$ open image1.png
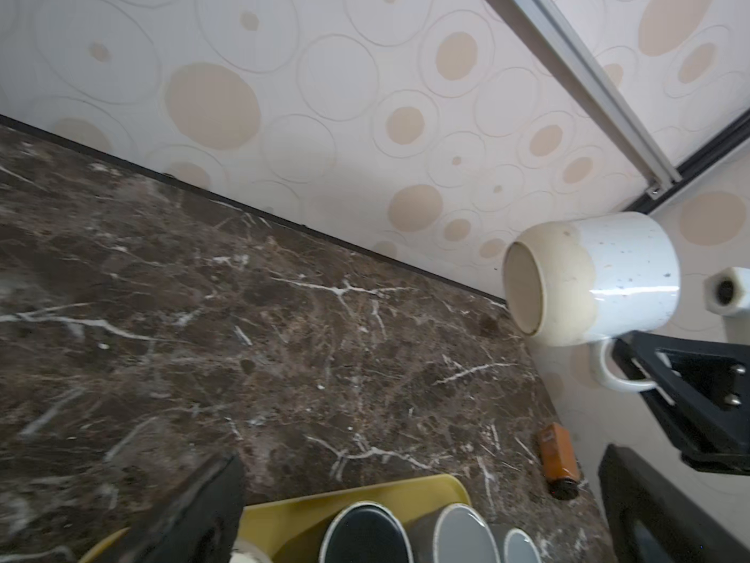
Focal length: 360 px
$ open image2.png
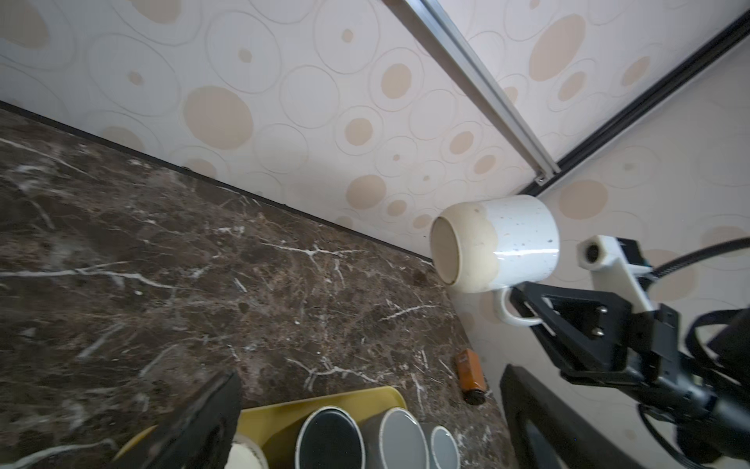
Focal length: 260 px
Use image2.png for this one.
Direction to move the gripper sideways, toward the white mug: right.
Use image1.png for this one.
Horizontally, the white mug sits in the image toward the right.
